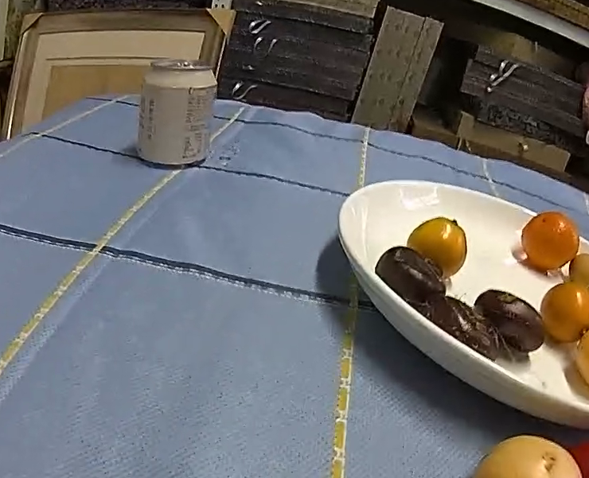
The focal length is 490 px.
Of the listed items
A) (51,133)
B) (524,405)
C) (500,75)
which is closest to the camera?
(524,405)

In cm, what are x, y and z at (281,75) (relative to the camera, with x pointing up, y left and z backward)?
(47.8, 4.2, -136.1)

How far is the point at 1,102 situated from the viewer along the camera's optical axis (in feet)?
4.382

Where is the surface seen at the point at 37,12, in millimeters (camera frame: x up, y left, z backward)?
(788, 809, -1310)

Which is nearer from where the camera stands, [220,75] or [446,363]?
[446,363]

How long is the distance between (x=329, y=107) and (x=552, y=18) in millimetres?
695

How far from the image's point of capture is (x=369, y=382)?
0.222m

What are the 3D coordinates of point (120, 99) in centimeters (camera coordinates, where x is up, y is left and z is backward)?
(19.2, 22.2, -59.5)

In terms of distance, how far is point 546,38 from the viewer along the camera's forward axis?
49.31 inches

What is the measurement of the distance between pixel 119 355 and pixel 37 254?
0.108 meters

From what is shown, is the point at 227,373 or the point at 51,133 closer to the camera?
the point at 227,373

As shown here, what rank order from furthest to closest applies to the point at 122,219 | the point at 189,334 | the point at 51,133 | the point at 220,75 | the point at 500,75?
the point at 220,75, the point at 500,75, the point at 51,133, the point at 122,219, the point at 189,334

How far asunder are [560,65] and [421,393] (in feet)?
4.675

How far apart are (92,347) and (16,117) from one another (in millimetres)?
1402

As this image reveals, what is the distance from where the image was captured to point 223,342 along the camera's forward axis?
230 millimetres

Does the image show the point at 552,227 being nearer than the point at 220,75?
Yes

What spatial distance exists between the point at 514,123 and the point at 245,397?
4.352 ft

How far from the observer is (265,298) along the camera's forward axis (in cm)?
26.7

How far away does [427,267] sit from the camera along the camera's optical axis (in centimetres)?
26.6

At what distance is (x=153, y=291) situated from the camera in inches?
10.12

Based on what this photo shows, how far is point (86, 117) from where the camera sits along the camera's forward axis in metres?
0.510

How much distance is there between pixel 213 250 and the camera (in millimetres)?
304

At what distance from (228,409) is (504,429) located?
0.432 ft
